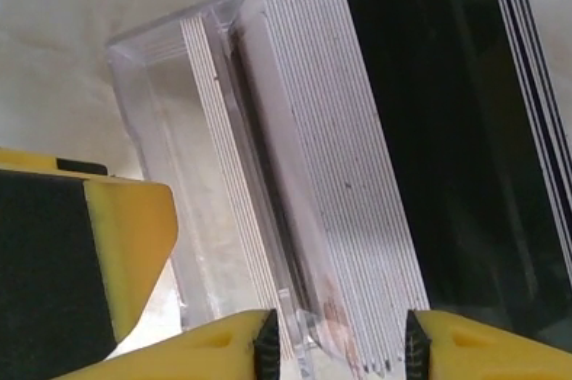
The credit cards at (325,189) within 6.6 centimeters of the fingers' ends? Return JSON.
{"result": true}
